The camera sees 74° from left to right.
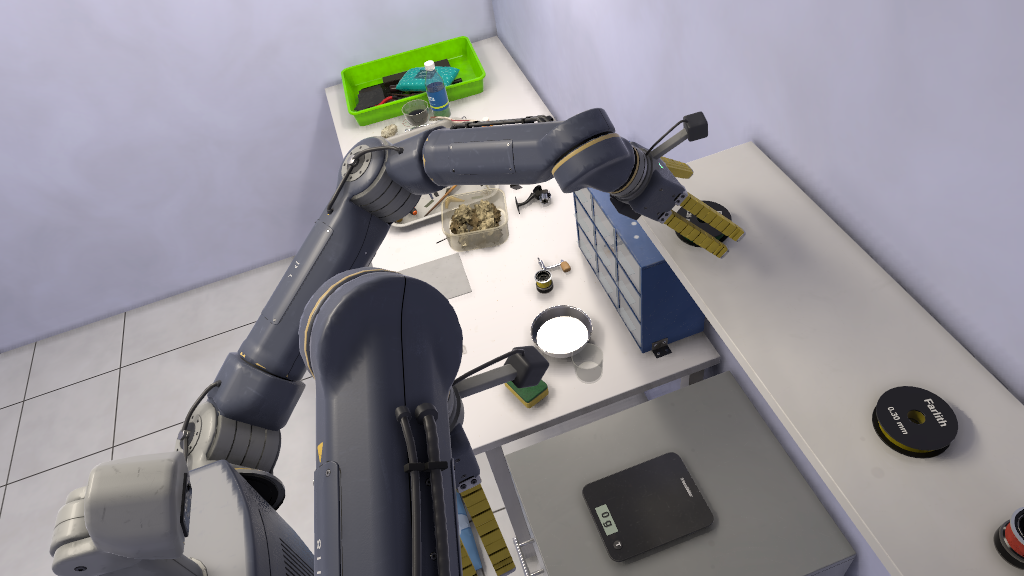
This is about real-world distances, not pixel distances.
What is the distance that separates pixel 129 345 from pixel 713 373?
248.8cm

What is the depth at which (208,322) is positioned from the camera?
295.3 centimetres

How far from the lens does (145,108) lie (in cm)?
248.9

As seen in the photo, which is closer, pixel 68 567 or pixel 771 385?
pixel 68 567

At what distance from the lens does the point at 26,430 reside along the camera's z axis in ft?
8.87

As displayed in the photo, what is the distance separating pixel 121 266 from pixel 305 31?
1318mm

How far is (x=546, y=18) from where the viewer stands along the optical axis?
201.3 cm

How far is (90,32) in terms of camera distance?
226.3 centimetres

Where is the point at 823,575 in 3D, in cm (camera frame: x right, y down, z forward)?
(59.2, 54.6, 129.2)

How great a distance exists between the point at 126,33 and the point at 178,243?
0.92m

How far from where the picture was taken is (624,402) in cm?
238.9

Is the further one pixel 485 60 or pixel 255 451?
pixel 485 60

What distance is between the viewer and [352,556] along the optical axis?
34.3cm

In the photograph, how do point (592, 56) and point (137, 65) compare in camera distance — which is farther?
point (137, 65)

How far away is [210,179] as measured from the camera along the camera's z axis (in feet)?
9.07

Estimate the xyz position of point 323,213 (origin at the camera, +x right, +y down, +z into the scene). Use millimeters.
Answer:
(-270, -107, 973)

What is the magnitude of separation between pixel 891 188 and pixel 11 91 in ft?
8.78

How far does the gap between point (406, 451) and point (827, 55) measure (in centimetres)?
79.4

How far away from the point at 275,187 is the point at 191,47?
0.66 m

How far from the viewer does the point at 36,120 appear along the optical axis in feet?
7.87

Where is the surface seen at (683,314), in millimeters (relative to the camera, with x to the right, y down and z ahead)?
(392, 61, 1552)

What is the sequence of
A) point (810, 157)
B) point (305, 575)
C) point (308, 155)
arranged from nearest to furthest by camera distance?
1. point (305, 575)
2. point (810, 157)
3. point (308, 155)

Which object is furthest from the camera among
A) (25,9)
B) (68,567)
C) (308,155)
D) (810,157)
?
(308,155)
